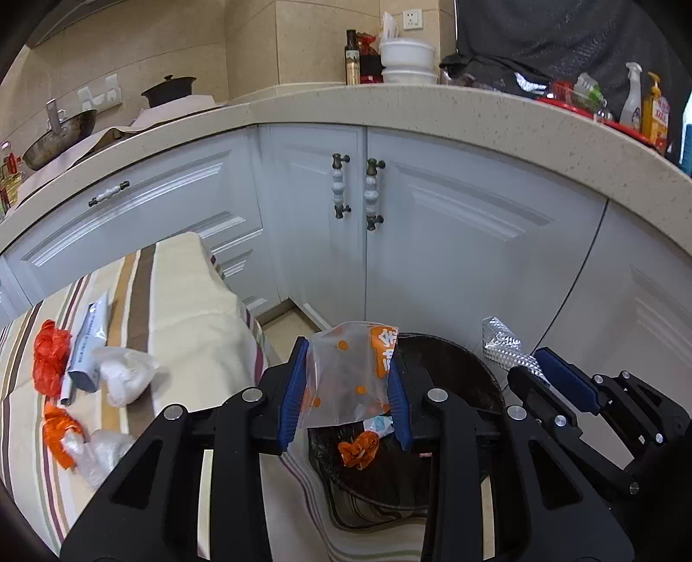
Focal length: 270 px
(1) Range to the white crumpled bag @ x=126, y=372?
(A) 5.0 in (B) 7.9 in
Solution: A
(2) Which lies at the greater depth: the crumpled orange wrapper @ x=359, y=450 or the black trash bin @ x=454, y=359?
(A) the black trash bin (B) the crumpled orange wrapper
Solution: A
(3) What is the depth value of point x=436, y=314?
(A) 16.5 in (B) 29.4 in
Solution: A
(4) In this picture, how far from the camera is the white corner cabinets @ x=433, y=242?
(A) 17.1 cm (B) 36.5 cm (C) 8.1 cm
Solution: B
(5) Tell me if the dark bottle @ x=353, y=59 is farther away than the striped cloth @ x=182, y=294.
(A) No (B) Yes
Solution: B
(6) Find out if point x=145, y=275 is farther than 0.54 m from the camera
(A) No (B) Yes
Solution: A
